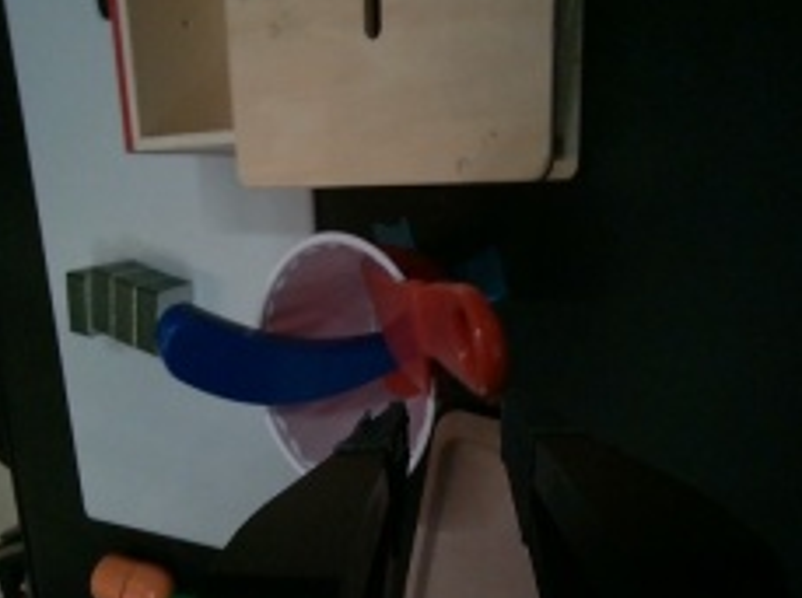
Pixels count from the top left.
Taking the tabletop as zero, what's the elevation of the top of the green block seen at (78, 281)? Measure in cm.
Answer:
4.2 centimeters
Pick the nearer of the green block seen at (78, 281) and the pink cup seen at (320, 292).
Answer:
The pink cup
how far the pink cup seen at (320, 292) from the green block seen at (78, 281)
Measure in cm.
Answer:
24.0 centimeters
